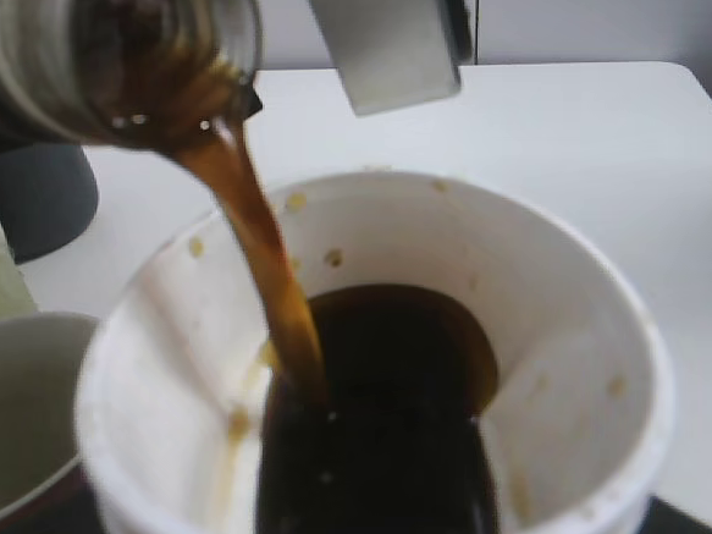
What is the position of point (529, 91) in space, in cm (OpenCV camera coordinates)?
(15.6, -15.9, 54.0)

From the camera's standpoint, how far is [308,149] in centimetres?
47.3

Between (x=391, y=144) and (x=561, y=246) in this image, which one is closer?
(x=561, y=246)

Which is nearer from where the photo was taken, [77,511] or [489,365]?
[77,511]

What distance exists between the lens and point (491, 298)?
0.098 metres

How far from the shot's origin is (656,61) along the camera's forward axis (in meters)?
0.584

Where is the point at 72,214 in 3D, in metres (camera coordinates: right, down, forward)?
(-0.180, -0.033, 0.380)

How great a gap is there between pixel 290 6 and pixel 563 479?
60.4 centimetres

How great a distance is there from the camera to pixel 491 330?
10.1 cm

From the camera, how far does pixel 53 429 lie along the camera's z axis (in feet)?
0.682

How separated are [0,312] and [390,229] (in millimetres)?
216

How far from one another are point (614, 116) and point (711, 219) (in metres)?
0.145

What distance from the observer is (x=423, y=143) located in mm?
470

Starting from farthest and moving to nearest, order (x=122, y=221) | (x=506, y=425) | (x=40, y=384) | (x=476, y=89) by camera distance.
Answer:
1. (x=476, y=89)
2. (x=122, y=221)
3. (x=40, y=384)
4. (x=506, y=425)

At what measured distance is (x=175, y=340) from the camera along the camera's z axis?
86mm

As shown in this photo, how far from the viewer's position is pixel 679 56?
58.6 cm

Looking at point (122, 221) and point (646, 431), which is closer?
point (646, 431)

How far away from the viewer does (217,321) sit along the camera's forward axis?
0.094 metres

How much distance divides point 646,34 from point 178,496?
0.639 metres

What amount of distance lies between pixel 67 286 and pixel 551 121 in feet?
1.238

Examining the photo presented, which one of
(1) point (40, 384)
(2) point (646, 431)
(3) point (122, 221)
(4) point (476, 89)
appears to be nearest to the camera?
(2) point (646, 431)

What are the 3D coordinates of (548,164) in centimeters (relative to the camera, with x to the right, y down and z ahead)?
(13.9, -7.4, 43.3)

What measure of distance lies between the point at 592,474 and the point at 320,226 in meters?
0.053
